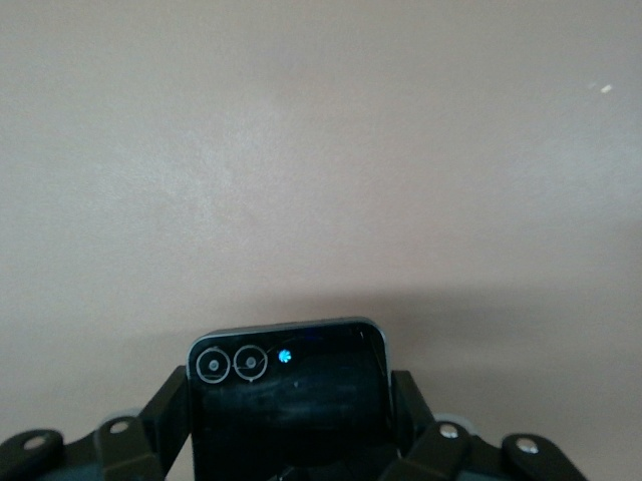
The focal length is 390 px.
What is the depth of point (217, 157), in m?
0.22
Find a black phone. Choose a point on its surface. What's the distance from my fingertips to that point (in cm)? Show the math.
Where the fingertips would meet: at (297, 383), depth ≈ 16.4 cm
Black phone: at (288, 396), depth ≈ 14.3 cm
Ahead = object depth − fingertip depth = 14.3 − 16.4 = -2.1 cm
Right of the fingertips ≈ -0.2 cm
Down from the fingertips ≈ -0.3 cm
Distance = √(ahead² + right² + down²) = √((-2.1)² + (-0.2)² + (-0.3)²) = 2.1 cm
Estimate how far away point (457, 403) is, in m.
0.22
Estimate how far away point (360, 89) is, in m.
0.22
